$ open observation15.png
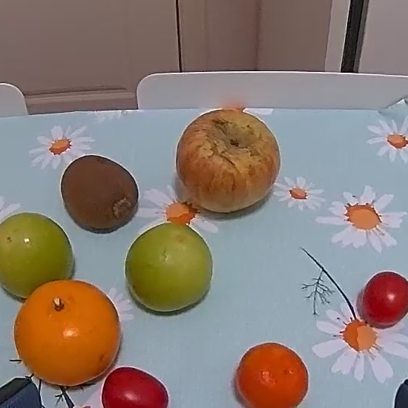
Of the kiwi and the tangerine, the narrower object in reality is the tangerine.
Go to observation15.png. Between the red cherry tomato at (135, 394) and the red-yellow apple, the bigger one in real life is the red-yellow apple.
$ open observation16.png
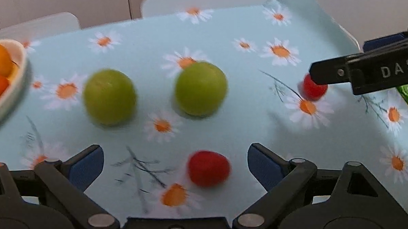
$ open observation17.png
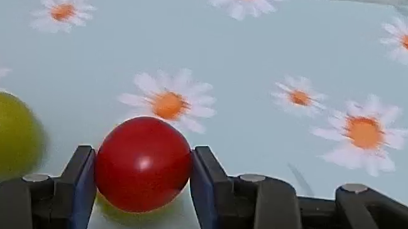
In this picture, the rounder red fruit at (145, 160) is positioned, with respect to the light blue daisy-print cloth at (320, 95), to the left.
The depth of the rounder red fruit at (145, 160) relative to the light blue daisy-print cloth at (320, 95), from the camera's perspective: closer.
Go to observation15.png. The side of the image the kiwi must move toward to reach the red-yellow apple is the right.
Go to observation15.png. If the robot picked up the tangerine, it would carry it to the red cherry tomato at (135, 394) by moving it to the left in the frame.
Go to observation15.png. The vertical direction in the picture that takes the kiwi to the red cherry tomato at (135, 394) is down.
